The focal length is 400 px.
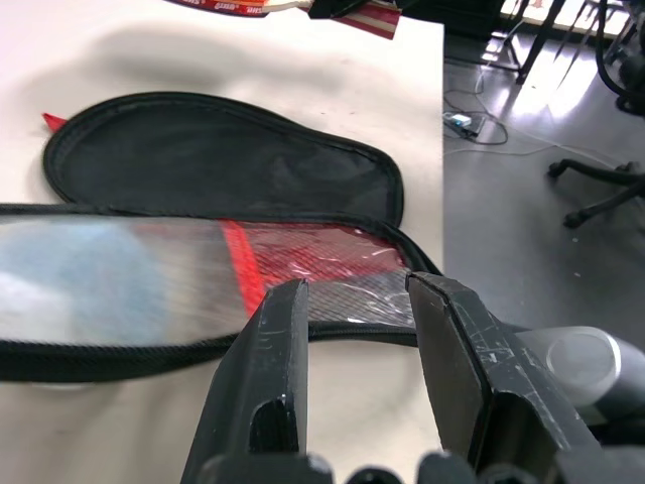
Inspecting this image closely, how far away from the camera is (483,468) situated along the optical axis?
6.4 cm

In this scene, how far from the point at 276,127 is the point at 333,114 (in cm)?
6.8

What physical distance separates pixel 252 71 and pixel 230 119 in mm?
101

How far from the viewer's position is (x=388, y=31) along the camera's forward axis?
36.0cm

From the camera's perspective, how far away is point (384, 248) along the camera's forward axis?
0.813 ft

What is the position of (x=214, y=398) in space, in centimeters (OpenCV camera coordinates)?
(-1.7, 2.4, 6.2)

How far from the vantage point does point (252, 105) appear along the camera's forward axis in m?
0.357

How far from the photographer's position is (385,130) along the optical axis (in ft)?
1.231

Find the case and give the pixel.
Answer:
(203, 292)

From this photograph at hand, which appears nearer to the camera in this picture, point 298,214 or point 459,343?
point 459,343

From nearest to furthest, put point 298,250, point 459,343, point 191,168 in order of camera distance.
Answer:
point 459,343
point 298,250
point 191,168

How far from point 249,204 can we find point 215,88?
17.3 centimetres

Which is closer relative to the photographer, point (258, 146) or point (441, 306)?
point (441, 306)

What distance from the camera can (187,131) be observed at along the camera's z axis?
1.063ft

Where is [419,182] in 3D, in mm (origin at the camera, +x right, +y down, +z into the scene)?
(81, -52, 330)

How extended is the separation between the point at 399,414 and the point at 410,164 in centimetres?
21.5

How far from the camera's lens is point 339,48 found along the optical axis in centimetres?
47.5

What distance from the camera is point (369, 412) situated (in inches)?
7.93
